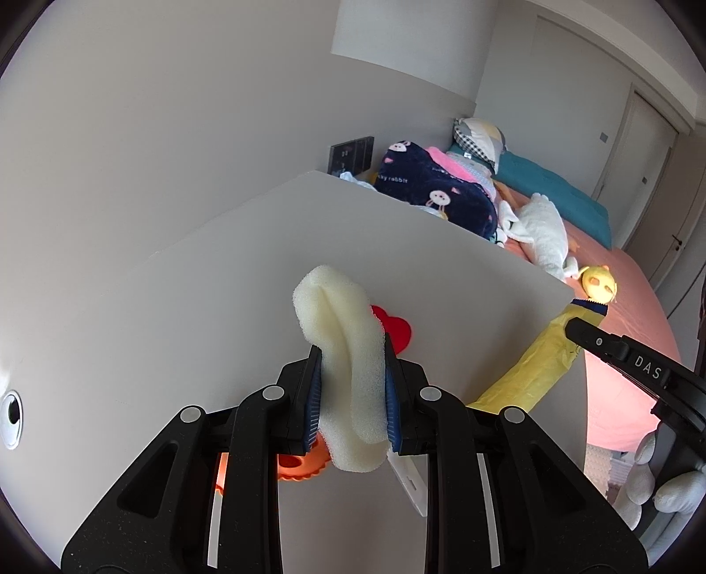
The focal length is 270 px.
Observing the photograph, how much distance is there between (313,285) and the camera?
11.7cm

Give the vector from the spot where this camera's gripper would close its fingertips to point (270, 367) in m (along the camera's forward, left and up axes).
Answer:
(0.058, 0.062, -0.029)

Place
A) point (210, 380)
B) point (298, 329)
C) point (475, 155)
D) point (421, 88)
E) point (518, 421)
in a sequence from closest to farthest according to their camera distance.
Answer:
point (518, 421), point (210, 380), point (298, 329), point (421, 88), point (475, 155)

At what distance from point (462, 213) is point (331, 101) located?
13.53 inches

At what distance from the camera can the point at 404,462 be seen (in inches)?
5.90

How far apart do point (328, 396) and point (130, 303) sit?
229 mm

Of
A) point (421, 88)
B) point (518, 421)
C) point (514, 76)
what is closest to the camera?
point (518, 421)

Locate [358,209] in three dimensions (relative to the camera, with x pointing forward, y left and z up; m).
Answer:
(0.377, -0.006, 0.101)

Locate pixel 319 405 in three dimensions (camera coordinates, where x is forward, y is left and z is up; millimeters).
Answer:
(92, 12, -45)

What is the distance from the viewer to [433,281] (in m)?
0.288

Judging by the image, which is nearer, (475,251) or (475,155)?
(475,251)

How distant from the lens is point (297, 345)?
207 millimetres

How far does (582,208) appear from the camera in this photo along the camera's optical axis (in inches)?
53.34

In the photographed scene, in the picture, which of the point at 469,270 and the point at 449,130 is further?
the point at 449,130

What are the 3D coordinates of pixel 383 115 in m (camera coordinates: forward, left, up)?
(0.585, -0.073, 0.411)

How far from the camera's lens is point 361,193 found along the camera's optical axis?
0.418m

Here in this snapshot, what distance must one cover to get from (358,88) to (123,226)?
18.41 inches

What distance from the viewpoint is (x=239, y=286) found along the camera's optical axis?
0.788ft

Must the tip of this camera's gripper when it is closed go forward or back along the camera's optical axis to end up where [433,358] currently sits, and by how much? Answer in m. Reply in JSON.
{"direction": "forward", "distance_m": 0.087}

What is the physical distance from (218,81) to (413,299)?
31.7 cm

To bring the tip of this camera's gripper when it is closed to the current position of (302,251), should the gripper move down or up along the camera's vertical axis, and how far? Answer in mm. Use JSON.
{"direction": "up", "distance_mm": 68}

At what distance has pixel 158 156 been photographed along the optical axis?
0.201m

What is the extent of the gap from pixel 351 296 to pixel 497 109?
2967 mm

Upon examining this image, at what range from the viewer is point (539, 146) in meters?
2.052

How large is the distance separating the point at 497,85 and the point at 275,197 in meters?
2.818

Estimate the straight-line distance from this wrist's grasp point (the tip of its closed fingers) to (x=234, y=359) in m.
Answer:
0.109
